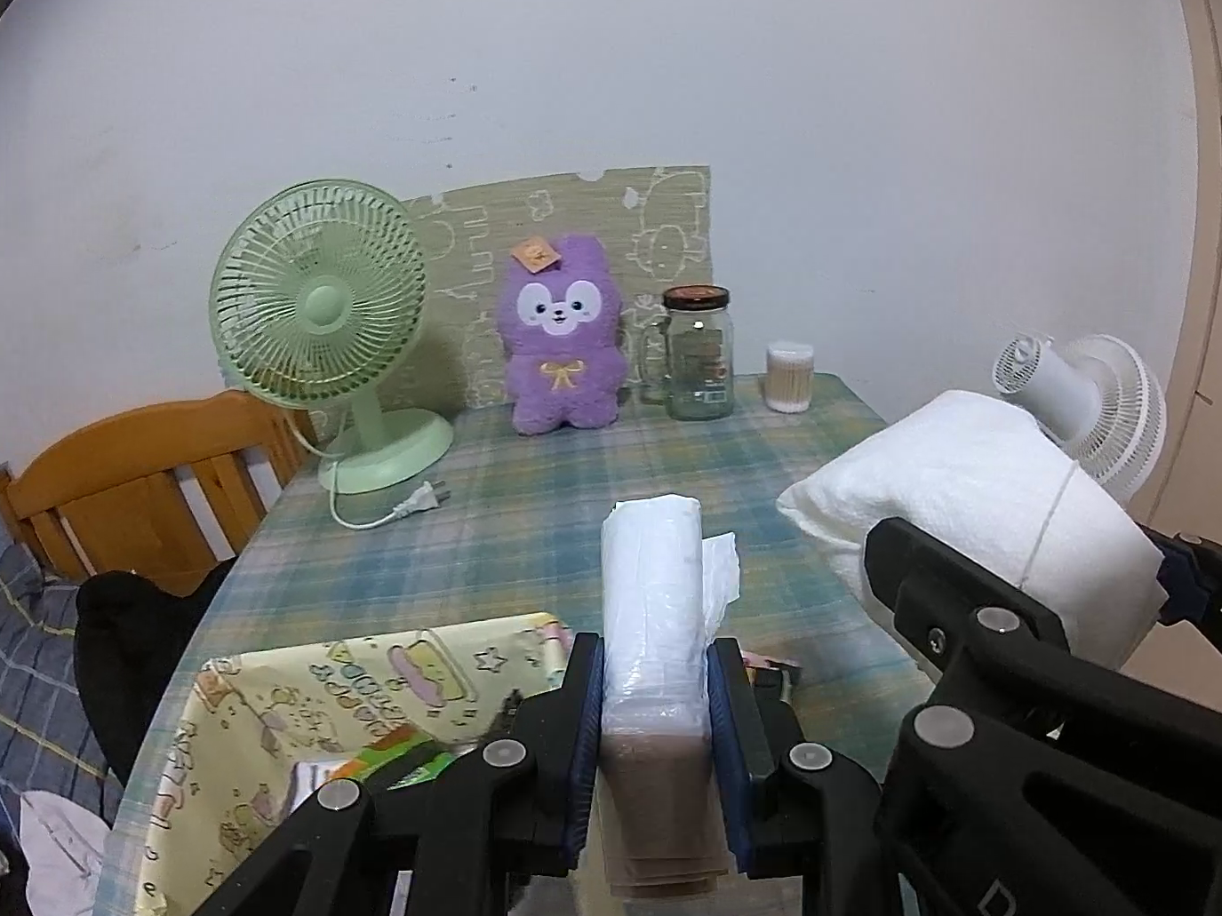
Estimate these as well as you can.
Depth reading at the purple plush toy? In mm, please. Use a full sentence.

Relative to the camera, the purple plush toy sits at a depth of 556mm.

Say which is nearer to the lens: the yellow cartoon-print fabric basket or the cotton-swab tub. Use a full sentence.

Out of the yellow cartoon-print fabric basket and the cotton-swab tub, closest to the camera is the yellow cartoon-print fabric basket.

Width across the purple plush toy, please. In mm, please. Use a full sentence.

The purple plush toy has a width of 128mm.

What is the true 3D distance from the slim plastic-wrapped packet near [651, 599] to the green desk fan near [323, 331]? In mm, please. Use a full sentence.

The slim plastic-wrapped packet and the green desk fan are 430mm apart.

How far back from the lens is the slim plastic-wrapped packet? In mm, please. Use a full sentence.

Along the camera's viewing axis, the slim plastic-wrapped packet is 122mm out.

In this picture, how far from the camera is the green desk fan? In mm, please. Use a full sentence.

In camera coordinates, the green desk fan has a depth of 395mm.

